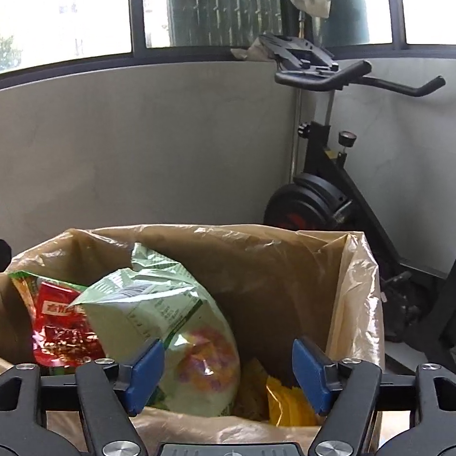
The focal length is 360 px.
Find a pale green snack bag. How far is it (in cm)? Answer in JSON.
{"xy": [149, 300], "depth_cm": 24.0}
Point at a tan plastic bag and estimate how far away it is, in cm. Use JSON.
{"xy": [281, 285], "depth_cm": 31.0}
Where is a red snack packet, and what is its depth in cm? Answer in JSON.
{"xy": [64, 337], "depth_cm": 26.1}
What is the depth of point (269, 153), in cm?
148.9
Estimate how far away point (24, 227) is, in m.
1.079
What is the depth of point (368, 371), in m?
0.088
